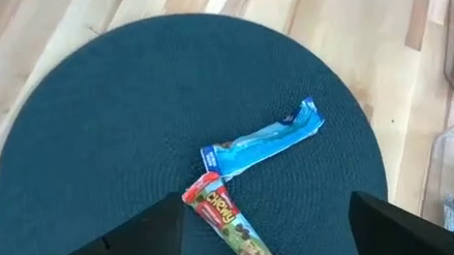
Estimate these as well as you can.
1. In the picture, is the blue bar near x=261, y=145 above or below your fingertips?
above
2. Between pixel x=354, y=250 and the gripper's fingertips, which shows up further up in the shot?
the gripper's fingertips
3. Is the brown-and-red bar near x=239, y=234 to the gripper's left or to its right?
left
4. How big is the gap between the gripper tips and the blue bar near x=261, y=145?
21.9 cm
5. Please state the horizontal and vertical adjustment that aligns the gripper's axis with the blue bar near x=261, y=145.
right by 0.6 cm / down by 5.3 cm
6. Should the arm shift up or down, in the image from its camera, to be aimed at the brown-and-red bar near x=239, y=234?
down
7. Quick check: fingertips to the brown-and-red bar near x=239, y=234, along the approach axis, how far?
15.8 cm
